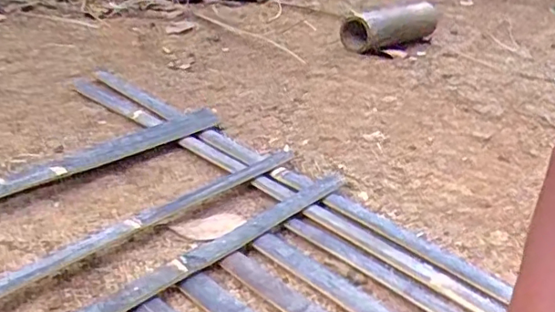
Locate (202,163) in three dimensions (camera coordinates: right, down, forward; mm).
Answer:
(-113, 12, 837)

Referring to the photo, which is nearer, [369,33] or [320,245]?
[320,245]

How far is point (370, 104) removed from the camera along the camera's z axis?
1102 millimetres

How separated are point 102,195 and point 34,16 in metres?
0.816

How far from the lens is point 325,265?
665 millimetres

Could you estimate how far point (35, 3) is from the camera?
1.415m

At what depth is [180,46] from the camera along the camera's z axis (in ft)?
4.126

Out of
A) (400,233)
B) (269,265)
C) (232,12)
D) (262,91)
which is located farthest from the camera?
(232,12)

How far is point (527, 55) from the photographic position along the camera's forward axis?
4.896 feet

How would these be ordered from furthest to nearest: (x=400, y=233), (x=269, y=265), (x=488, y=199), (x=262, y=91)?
(x=262, y=91) > (x=488, y=199) > (x=400, y=233) > (x=269, y=265)

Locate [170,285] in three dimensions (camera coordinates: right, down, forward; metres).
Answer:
(-0.114, 0.138, 0.592)

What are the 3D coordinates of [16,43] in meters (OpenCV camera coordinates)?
(-0.564, -0.244, 1.189)

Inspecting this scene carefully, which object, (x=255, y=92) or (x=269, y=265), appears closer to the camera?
(x=269, y=265)

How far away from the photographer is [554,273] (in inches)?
14.67

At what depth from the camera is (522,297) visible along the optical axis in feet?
1.243

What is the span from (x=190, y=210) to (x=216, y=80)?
461mm

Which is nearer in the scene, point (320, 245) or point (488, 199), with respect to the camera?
point (320, 245)

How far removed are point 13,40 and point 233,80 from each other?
502 mm

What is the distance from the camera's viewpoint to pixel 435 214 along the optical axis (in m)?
0.790

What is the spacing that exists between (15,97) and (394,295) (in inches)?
29.49

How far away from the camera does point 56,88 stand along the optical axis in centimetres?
102.7

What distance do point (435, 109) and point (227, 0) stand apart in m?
0.715

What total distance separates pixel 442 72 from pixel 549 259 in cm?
97.6
